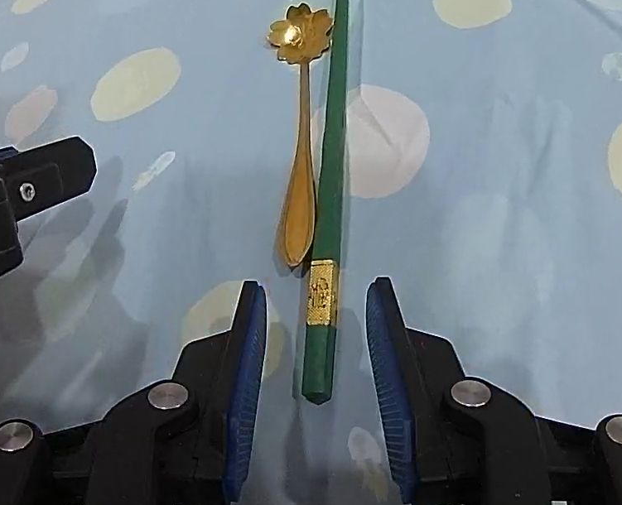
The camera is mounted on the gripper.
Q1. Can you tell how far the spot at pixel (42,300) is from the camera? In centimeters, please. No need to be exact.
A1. Somewhere near 17 cm.

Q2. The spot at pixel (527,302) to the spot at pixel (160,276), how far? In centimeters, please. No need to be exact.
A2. ~11 cm

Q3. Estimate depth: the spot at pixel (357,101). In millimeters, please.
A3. Somewhere near 180 mm.

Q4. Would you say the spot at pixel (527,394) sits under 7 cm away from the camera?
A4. nope

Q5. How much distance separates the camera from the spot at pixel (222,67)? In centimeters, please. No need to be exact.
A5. Maybe 21 cm.

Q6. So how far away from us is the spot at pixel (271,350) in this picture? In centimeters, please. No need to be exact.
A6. I'd estimate 14 cm.

